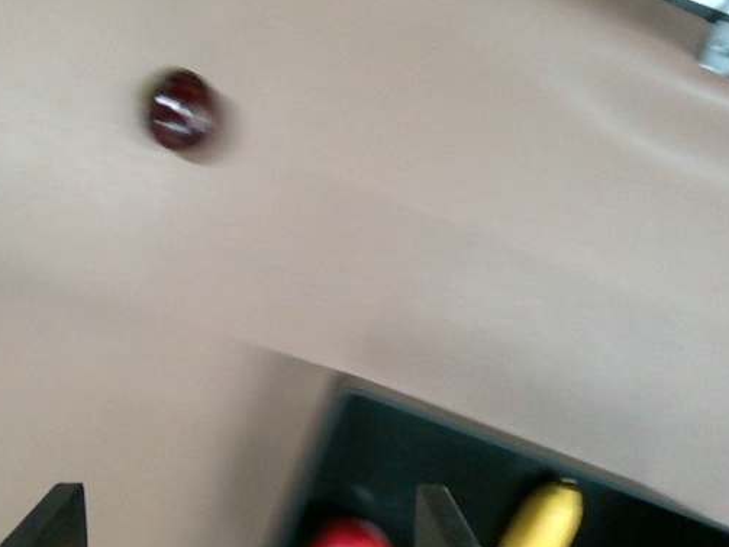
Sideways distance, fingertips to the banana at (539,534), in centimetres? Right: 21.2 cm.
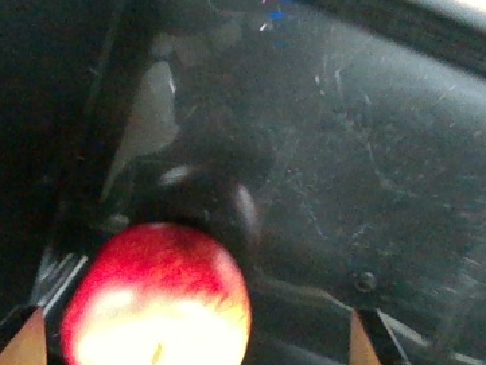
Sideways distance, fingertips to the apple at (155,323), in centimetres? Left: 1.7 cm.
